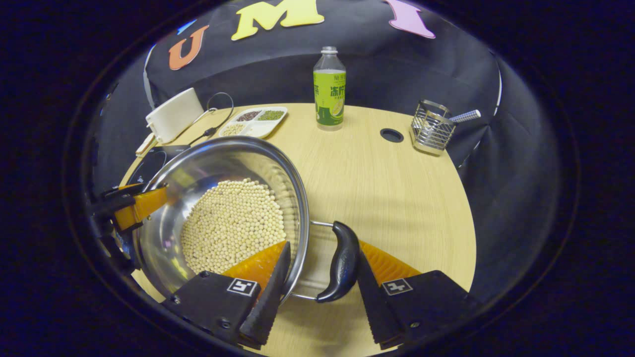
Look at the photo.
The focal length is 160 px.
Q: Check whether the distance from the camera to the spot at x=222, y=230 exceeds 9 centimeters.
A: yes
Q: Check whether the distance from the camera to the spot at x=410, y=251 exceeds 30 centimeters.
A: no
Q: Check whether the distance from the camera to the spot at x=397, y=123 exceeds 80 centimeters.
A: no
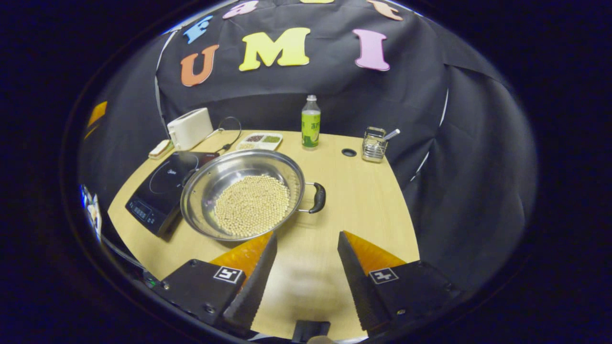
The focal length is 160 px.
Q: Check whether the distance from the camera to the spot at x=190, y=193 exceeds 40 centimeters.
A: no
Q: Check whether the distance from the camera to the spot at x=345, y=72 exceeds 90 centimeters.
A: no
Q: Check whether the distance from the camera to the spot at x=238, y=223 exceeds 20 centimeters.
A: yes
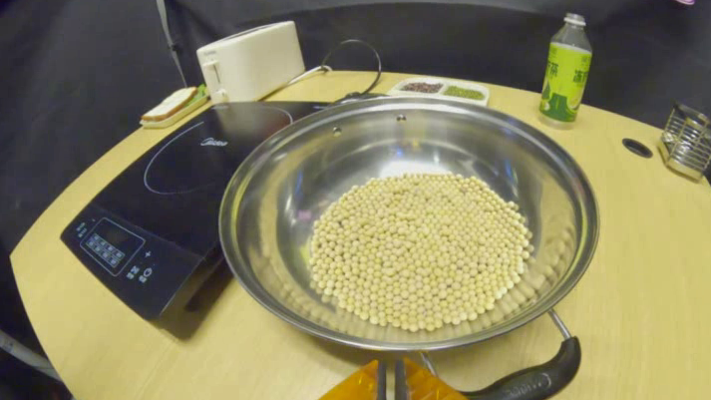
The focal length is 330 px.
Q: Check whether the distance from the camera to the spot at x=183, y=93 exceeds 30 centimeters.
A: yes
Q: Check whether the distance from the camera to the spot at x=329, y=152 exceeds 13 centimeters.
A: yes
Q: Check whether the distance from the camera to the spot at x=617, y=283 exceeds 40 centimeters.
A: no
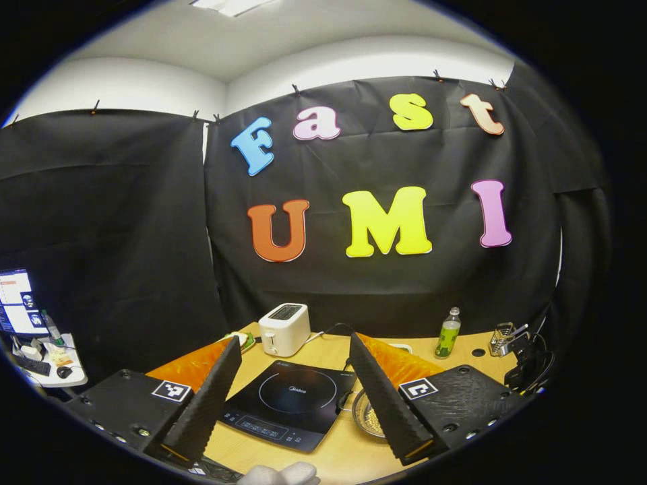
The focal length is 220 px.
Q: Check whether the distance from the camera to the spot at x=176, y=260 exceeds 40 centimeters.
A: yes
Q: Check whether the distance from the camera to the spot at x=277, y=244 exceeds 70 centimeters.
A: yes
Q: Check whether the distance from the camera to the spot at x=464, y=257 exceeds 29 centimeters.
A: yes
